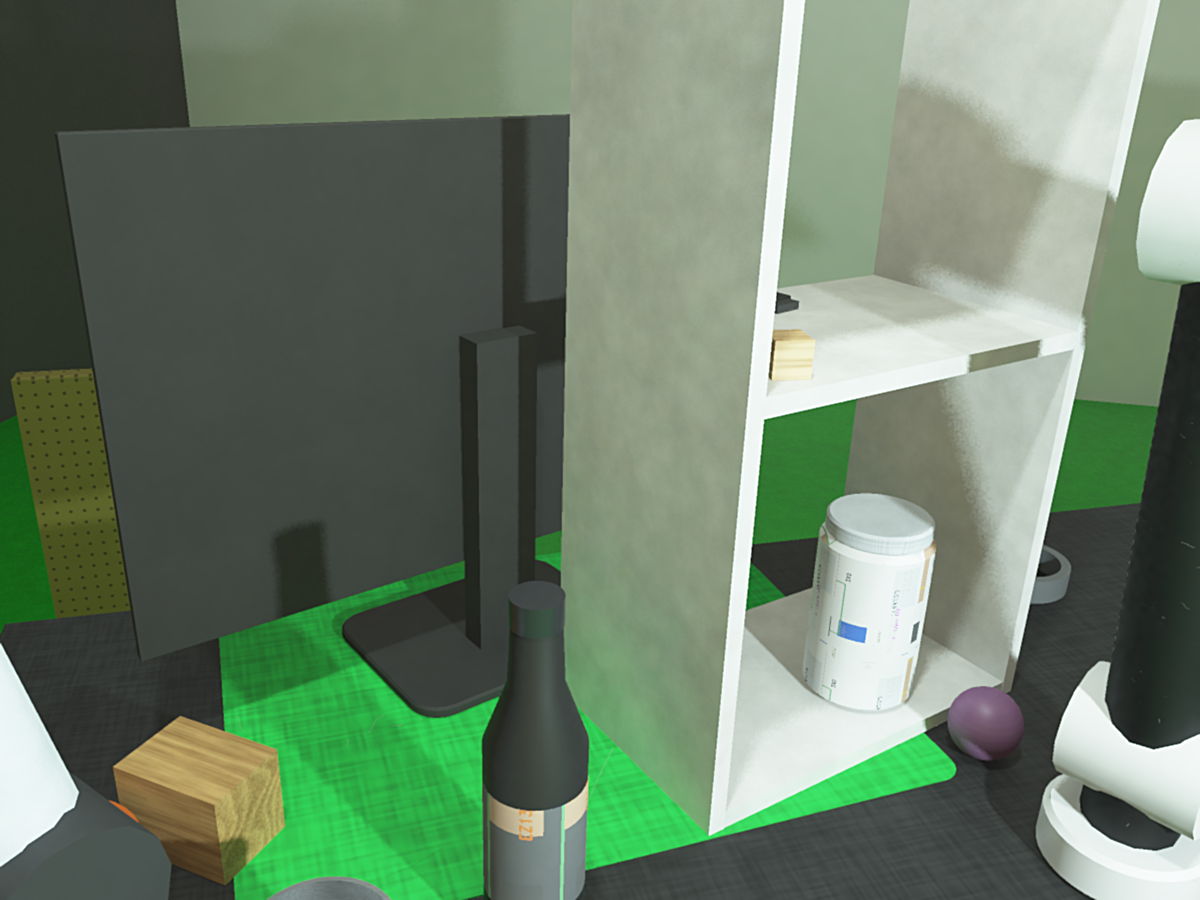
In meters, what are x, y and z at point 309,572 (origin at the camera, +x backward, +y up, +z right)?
(-0.796, -0.093, -0.219)

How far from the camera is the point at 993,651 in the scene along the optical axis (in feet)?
2.860

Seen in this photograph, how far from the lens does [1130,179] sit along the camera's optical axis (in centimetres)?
359.1

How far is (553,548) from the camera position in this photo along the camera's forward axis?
268.3 centimetres

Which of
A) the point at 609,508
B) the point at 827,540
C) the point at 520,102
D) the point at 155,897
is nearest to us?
the point at 155,897

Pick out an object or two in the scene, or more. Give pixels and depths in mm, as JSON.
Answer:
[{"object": "monitor", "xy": [330, 376], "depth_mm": 754}, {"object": "bottle", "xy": [535, 761], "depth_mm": 559}]

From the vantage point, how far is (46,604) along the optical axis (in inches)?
92.91

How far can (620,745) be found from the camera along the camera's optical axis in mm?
794

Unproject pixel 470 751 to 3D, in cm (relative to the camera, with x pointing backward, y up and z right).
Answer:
(-78.7, -22.5, -9.7)

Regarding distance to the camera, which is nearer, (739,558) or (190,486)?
(739,558)

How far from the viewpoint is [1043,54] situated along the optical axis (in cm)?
73.7

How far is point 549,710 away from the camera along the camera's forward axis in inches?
22.01

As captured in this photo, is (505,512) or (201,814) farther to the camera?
(505,512)

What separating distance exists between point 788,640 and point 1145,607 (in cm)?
35.6

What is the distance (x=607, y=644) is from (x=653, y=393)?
0.213 meters

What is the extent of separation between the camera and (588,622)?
0.800m

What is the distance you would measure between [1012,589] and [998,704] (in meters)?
0.108

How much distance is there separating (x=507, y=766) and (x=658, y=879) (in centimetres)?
18.0
